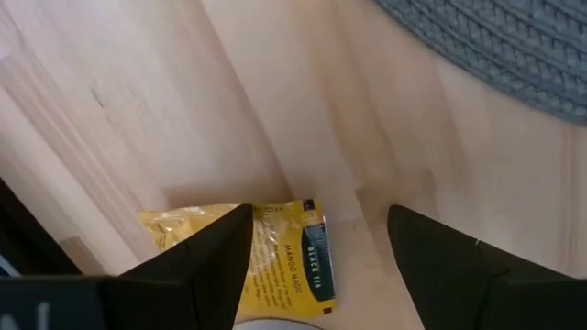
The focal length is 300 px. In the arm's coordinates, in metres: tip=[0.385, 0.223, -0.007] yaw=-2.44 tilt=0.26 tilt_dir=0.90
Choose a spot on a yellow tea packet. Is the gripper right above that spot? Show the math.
Yellow tea packet: pixel (276, 261)
Going straight down, the gripper lands at: (323, 219)
Gap right in the image ≈ -0.017 m
Gap up in the image ≈ -0.021 m
Image right, in the arm's axes = (cos(yaw), sin(yaw)) = (cos(-2.44), sin(-2.44)) = (-0.764, -0.645)
Image up, in the arm's axes = (-sin(yaw), cos(yaw)) = (0.645, -0.764)
Move = gap right × image right + gap up × image up = -0.017 × (-0.764, -0.645) + (-0.021) × (0.645, -0.764) = (-0.001, 0.027) m
Goal = tip + move = (0.385, 0.223) + (-0.001, 0.027) = (0.384, 0.250) m
Distance to move = √((-0.001)² + 0.027²) = 0.027 m
Lined up (within 0.02 m)? 0.027 ≥ 0.02, so no
